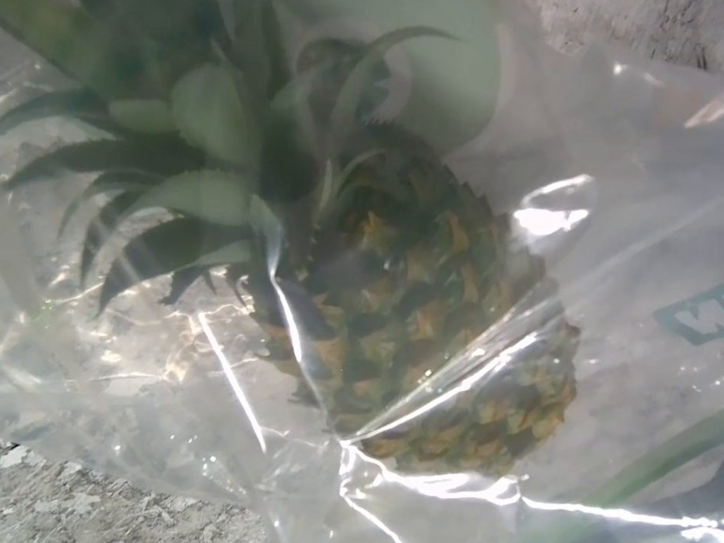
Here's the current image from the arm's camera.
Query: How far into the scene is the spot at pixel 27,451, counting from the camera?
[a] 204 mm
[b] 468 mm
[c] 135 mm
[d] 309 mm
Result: a
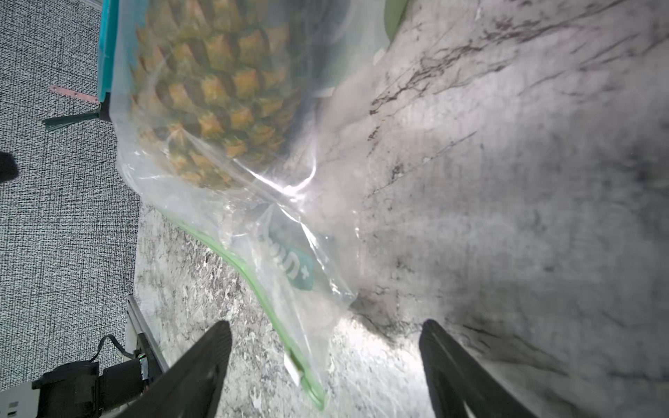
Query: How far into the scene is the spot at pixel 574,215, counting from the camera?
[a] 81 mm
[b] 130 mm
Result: a
